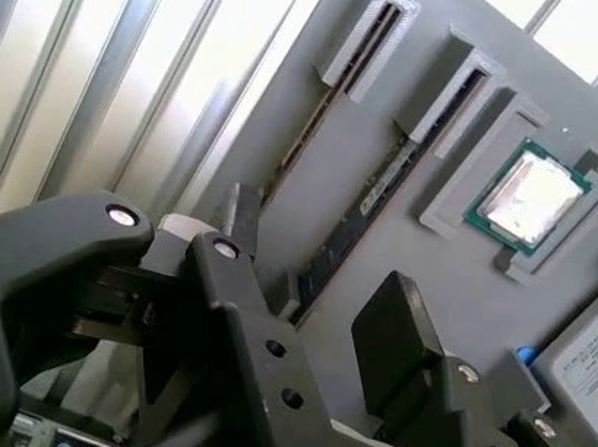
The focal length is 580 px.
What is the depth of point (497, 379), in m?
0.27
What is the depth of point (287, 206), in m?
0.23
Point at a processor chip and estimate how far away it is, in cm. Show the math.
Pixel: (534, 192)
Edges: (499, 237), (559, 163)
Size in pixels = √((559 - 499)² + (237 - 163)²) = 95 px
Physical size ≈ 3.5 cm
Distance from the camera = focal length × physical size / size in pixels = 580 × 3.5 / 95 = 21.4 cm
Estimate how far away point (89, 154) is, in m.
0.22
